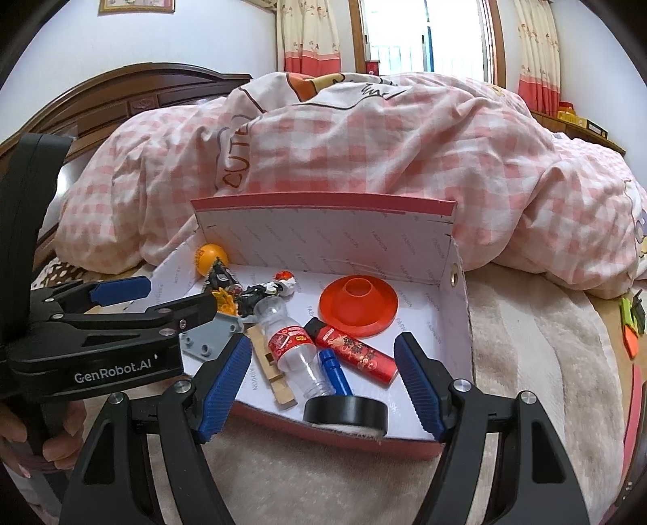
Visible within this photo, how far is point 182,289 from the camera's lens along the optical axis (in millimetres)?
254

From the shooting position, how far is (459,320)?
151 millimetres

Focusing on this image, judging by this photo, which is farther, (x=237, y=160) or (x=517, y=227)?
(x=237, y=160)

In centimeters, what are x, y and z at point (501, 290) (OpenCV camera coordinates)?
(19.0, 2.1, 21.6)

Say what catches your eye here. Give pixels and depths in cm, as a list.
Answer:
- wooden clothespin (271, 370): 16.8 cm
- beige bed cover (526, 364): 14.5 cm
- red printed lighter (356, 351): 17.1 cm
- red label (288, 338): 16.4 cm
- red-orange flat plastic cone (358, 305): 19.6 cm
- blue pen-like tube (335, 372): 15.8 cm

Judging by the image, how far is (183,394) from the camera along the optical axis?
65mm

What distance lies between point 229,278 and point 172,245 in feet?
0.413

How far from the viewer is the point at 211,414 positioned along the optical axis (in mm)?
65

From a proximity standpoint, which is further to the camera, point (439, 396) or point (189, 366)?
point (189, 366)

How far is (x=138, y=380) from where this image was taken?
0.243 feet

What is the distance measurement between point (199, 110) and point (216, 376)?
35.9 centimetres

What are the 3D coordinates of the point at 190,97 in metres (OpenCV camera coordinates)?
(-0.794, -1.041, 1.055)

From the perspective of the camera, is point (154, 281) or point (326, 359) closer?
point (326, 359)

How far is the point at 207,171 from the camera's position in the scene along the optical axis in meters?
0.274

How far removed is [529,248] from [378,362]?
190 millimetres

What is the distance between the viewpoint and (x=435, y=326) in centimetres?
19.2

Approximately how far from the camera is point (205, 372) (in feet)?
0.264

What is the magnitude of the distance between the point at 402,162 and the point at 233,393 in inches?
8.41
